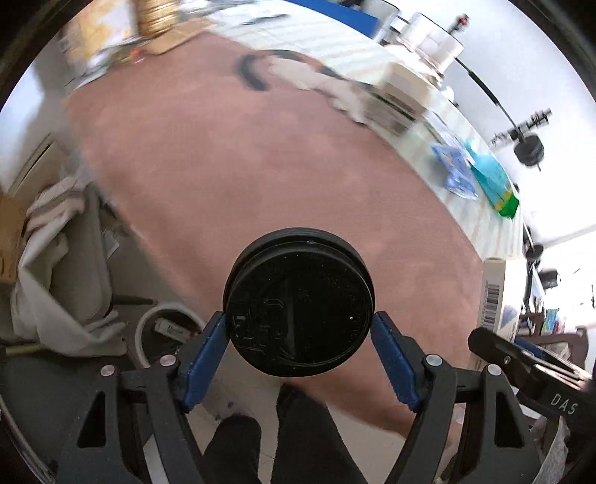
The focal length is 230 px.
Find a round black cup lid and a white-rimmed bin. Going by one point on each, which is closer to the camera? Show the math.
Round black cup lid: pixel (298, 301), depth ≈ 10.5 cm
White-rimmed bin: pixel (164, 331), depth ≈ 58.2 cm
Compare the depths: 10.5 < 58.2
Closer to the camera: round black cup lid
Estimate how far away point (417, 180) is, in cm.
29.8
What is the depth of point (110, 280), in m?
0.42
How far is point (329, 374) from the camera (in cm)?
21.0
